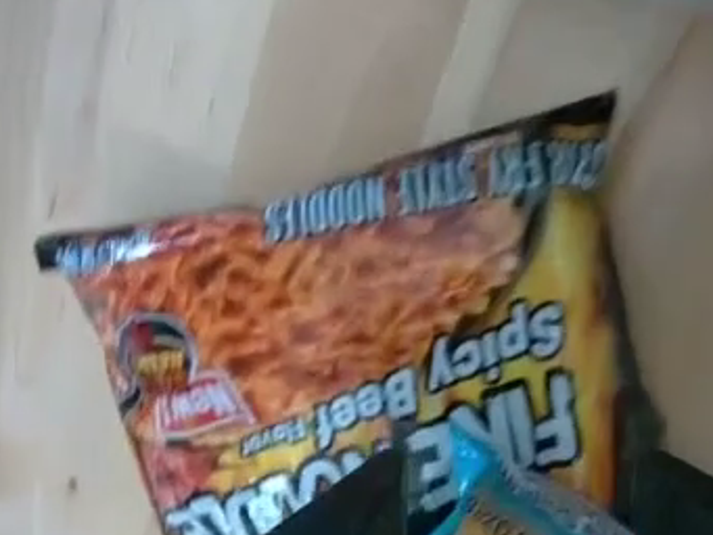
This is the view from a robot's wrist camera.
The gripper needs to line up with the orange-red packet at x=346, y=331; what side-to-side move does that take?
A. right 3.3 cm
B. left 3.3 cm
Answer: B
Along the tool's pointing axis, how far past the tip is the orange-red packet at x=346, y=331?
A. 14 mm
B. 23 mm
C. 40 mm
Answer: C
